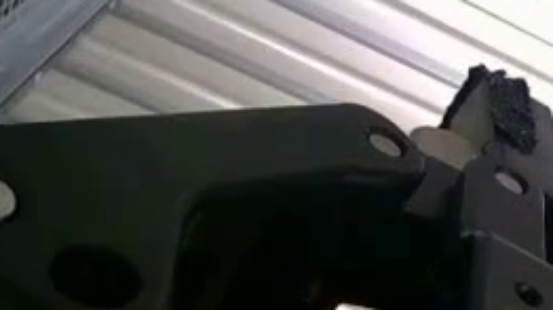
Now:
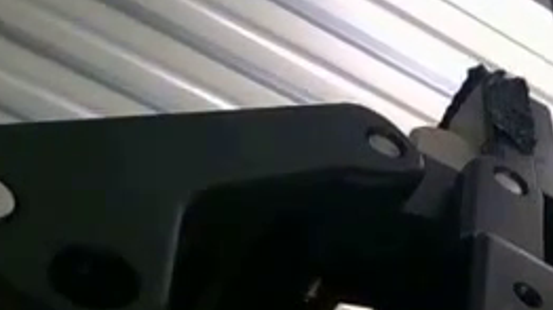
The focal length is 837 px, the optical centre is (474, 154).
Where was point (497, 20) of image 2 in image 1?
out of view
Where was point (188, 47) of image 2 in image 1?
hidden
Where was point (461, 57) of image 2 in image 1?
out of view
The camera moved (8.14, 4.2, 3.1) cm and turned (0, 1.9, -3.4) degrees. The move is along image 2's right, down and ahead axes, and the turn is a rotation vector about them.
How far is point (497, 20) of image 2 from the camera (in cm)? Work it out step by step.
Match in image 1: out of view, so can't triangulate
Depth by eye ≈ 37.0 cm
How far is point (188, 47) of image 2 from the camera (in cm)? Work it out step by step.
Match in image 1: hidden, so can't triangulate
Depth by eye ≈ 37.5 cm
